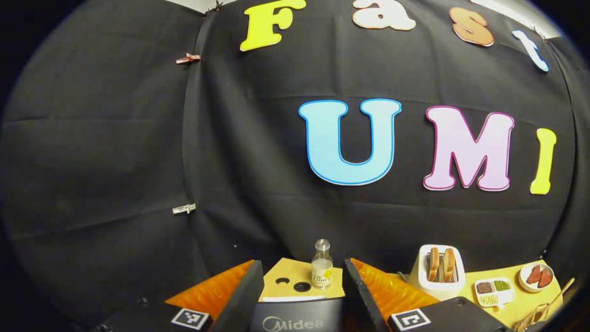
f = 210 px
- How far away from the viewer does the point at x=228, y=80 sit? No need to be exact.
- Its depth is about 77 centimetres.
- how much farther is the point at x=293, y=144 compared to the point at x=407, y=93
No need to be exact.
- Around 16 centimetres, I think.
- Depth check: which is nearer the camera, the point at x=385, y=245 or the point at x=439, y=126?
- Pretty sure it's the point at x=439, y=126.
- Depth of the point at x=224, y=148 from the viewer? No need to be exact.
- The depth is 81 centimetres.
